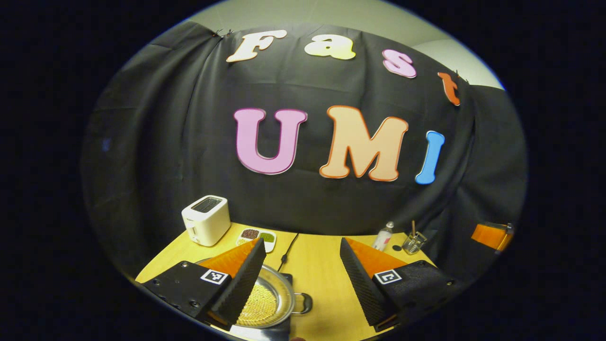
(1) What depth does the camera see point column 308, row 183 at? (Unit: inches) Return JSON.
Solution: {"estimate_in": 23.7}
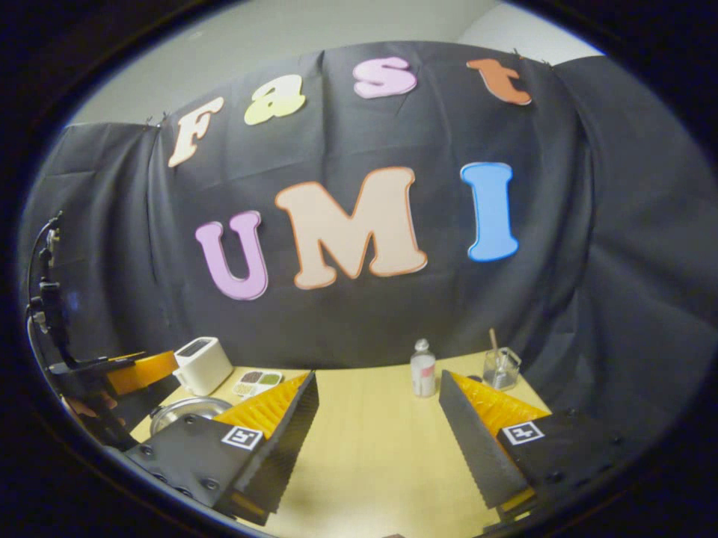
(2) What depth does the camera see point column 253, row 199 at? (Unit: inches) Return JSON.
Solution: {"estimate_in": 25.5}
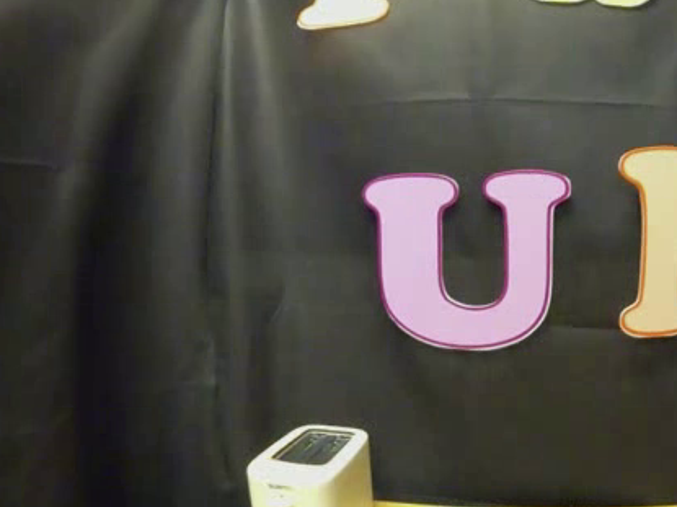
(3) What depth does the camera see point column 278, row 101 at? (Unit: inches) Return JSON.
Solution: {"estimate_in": 36.4}
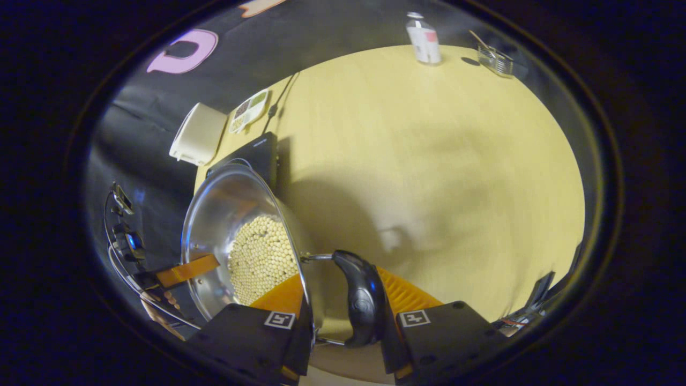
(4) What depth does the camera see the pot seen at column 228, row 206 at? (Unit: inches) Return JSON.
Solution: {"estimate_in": 8.4}
